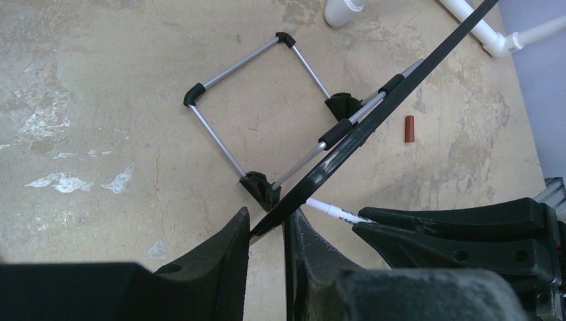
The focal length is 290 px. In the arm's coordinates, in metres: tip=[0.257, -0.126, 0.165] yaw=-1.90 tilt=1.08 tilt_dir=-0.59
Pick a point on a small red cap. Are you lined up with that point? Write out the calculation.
Small red cap: at (409, 128)
Where the gripper would land if it went straight down: (208, 211)
Gap right in the image ≈ 0.288 m
Gap up in the image ≈ 0.125 m
Image right, in the arm's axes = (cos(yaw), sin(yaw)) = (cos(-1.90), sin(-1.90)) = (-0.323, -0.946)
Image up, in the arm's axes = (-sin(yaw), cos(yaw)) = (0.946, -0.323)
Move = gap right * image right + gap up * image up = 0.288 * (-0.323, -0.946) + 0.125 * (0.946, -0.323) = (0.025, -0.313) m
Target = tip + move = (0.257, -0.126) + (0.025, -0.313) = (0.282, -0.439) m
Length of the move = sqrt(0.025^2 + (-0.313)^2) = 0.314 m
Lined up (within 0.02 m)? 0.314 >= 0.02, so no
